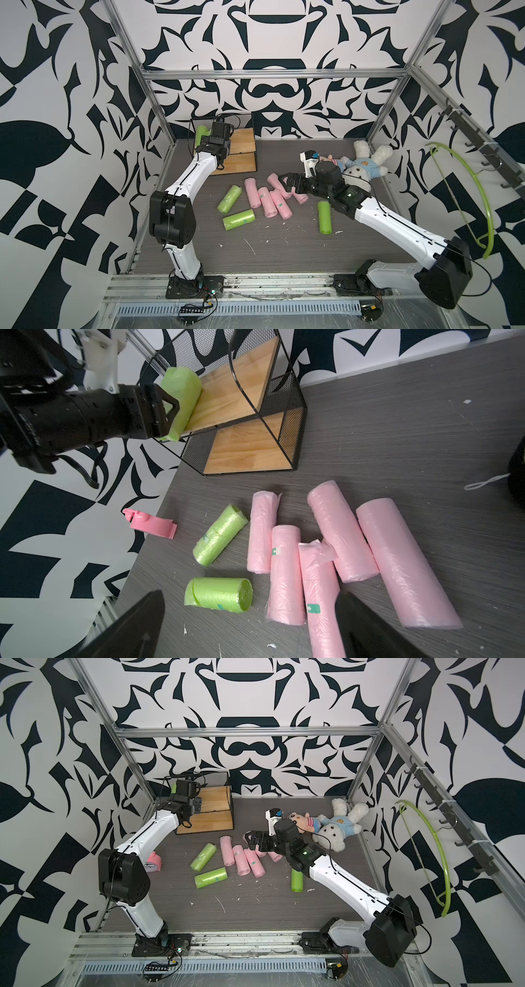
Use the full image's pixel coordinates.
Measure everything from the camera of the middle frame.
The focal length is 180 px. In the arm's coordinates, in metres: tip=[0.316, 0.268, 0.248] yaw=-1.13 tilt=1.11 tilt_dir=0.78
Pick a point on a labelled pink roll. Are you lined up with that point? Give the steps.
Labelled pink roll: pixel (320, 594)
Going straight down, the gripper lands at: (343, 609)
Error right in the picture ≈ -0.017 m
Error up in the picture ≈ 0.015 m
Picture right, in the arm's axes = (cos(yaw), sin(yaw)) = (cos(-1.13), sin(-1.13)) = (0.427, -0.904)
Picture up, in the arm's axes = (-sin(yaw), cos(yaw)) = (0.904, 0.427)
Move = error right × picture right + error up × picture up = -0.017 × (0.427, -0.904) + 0.015 × (0.904, 0.427) = (0.006, 0.022) m
New position = tip + move = (0.316, 0.268) + (0.006, 0.022) = (0.322, 0.290) m
Distance to move = √(0.006² + 0.022²) = 0.023 m
Lined up (within 0.02 m)? 0.023 ≥ 0.02, so no
